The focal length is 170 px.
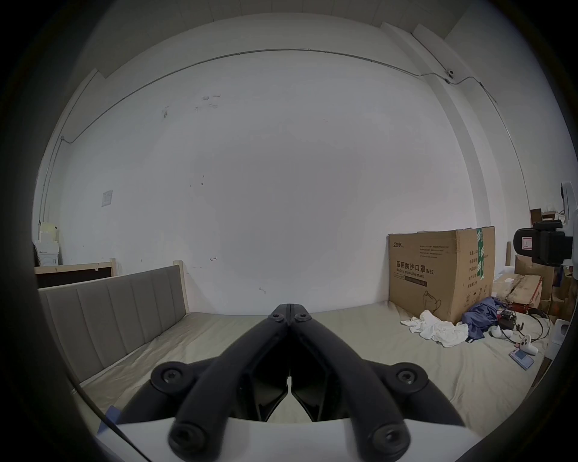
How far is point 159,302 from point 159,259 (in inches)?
19.10

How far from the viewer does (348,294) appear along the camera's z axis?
109.9cm

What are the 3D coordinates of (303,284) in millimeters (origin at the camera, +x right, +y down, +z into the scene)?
(93, 355, 1098)

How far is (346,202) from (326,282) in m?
0.567

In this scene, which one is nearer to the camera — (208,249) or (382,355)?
(382,355)

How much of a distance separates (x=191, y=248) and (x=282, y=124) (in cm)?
115.9

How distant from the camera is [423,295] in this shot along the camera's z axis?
0.723m

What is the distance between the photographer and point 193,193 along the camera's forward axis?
1.123 meters

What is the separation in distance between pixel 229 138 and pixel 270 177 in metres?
0.488

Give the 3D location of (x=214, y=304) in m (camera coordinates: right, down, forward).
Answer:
(-0.539, 0.526, 1.079)

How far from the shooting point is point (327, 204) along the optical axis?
1.133 m

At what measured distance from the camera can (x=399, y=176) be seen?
3.789 ft

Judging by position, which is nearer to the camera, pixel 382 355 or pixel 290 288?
pixel 382 355

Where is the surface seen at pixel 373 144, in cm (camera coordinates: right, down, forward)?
(68.7, -71.1, 116.7)

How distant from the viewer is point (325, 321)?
0.899m

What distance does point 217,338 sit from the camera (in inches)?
28.35

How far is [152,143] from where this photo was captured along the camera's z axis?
3.752 ft

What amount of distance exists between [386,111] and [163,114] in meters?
2.231

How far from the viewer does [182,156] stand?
3.740ft

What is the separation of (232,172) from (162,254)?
2.751 feet

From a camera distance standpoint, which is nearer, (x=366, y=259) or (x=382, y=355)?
(x=382, y=355)
